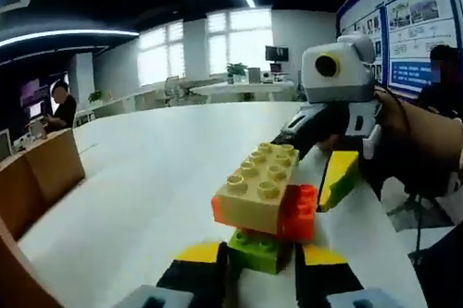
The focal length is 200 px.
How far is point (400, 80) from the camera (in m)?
1.516
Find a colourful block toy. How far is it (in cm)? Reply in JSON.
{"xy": [246, 203], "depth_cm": 8.5}
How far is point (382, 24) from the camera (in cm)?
158.2
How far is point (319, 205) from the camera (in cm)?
11.6
